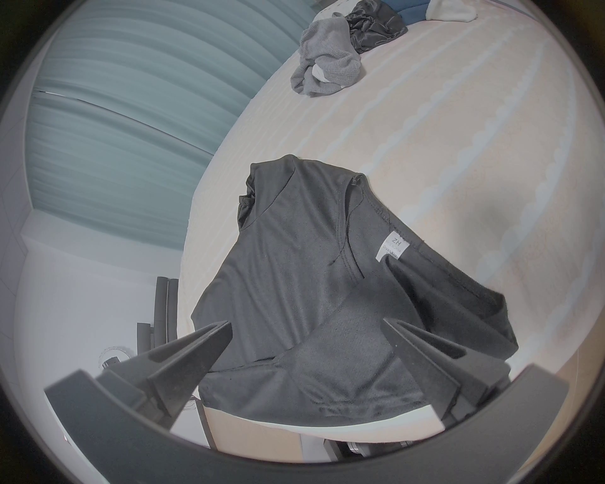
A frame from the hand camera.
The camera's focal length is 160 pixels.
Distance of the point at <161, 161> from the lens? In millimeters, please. 1109 millimeters or so.
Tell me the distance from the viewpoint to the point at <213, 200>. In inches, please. About 25.7 inches from the camera.
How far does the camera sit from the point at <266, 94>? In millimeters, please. The camera is 625 millimeters from the point at <266, 94>.
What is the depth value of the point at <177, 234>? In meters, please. 1.832 meters from the camera.
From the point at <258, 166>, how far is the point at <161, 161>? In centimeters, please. My estimate is 152.2 centimeters.
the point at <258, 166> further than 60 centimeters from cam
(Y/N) N
